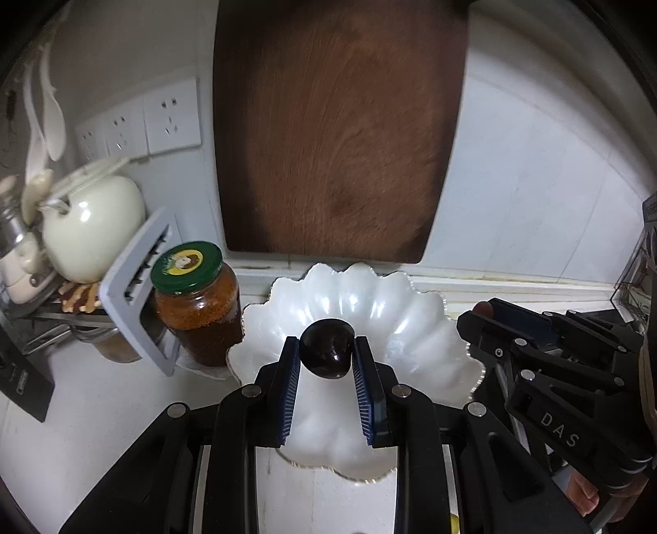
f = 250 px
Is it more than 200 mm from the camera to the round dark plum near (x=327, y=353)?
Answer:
No.
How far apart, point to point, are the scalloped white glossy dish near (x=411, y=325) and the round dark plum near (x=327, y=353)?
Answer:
26.5 cm.
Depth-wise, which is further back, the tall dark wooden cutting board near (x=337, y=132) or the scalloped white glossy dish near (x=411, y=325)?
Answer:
The scalloped white glossy dish.
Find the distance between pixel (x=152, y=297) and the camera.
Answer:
24.8 cm.
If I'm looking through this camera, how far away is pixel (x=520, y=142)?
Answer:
23.3 cm.
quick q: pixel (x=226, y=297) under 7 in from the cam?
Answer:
No.
